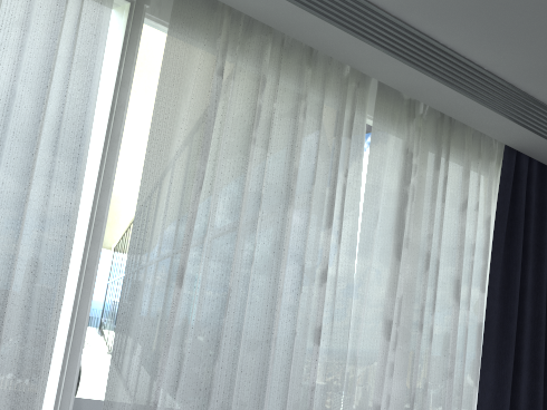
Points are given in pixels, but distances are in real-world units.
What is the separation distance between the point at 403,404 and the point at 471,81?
143cm

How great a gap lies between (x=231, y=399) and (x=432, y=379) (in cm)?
122

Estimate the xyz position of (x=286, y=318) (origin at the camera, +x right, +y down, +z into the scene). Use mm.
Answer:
(54, 441, 3895)

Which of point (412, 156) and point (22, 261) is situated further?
point (412, 156)

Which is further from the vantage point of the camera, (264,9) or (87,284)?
(264,9)

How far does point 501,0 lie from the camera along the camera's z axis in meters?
3.33

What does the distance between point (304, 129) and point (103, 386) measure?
1.28 m

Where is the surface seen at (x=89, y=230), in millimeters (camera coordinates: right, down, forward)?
(-621, 83, 3471)

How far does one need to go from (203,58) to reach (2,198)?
0.93 metres

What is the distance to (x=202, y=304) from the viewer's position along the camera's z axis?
3642 millimetres

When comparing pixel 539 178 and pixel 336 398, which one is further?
pixel 539 178

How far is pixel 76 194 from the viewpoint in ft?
11.0

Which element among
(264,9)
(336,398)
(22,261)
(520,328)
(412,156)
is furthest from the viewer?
(520,328)

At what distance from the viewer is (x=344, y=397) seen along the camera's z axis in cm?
405

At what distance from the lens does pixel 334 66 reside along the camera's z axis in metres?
4.17

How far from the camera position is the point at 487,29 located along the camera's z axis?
3.58 m

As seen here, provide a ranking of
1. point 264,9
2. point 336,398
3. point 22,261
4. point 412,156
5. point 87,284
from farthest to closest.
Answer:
point 412,156 > point 336,398 > point 264,9 > point 87,284 > point 22,261

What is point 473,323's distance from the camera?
470 cm

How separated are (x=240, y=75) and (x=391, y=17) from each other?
0.65m

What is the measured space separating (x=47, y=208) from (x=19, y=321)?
0.36 meters

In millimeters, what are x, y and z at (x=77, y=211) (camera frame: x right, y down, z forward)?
(-638, 17, 3346)

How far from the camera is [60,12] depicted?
3310 mm

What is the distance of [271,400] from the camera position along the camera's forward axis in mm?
3828
